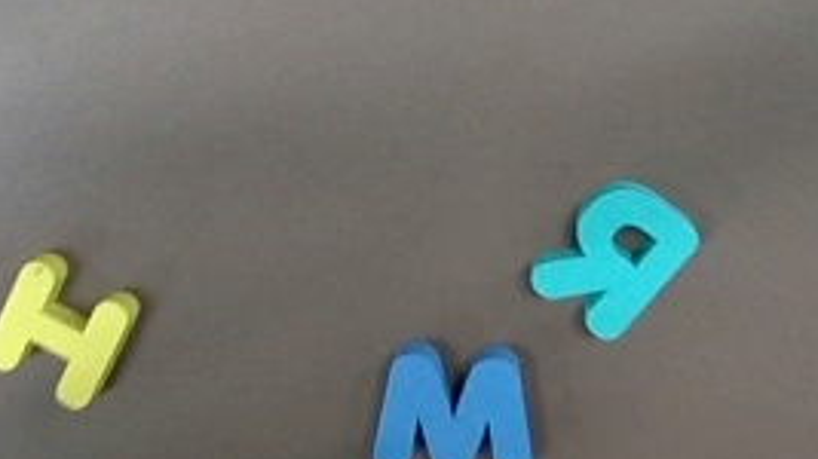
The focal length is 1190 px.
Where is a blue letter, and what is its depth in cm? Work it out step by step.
Position in the image: (418, 411)
Edge pixels: (383, 405), (527, 413)
Apparent size = √((527 − 383)² + (413 − 405)²) = 144 px
Physical size ≈ 3.4 cm
Distance from the camera = focal length × physical size ÷ apparent size = 1190 × 3.4 ÷ 144 = 28.1 cm
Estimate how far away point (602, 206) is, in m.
0.270
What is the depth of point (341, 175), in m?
0.282
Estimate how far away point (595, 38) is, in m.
0.268
